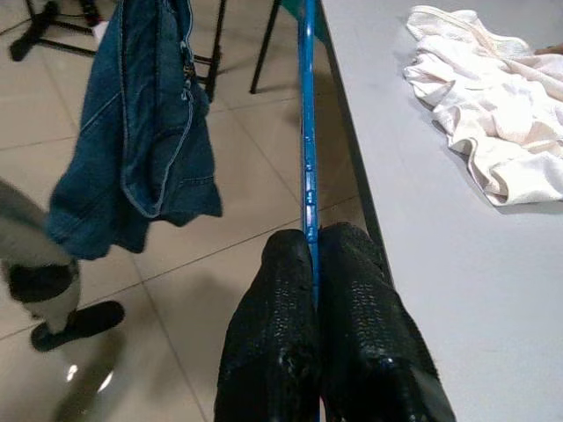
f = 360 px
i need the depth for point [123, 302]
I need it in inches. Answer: 32.9
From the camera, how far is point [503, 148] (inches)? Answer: 13.9
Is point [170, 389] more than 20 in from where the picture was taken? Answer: Yep
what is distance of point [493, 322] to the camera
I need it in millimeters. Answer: 243
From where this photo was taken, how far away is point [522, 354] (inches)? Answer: 9.2
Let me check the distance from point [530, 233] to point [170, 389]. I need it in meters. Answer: 0.746
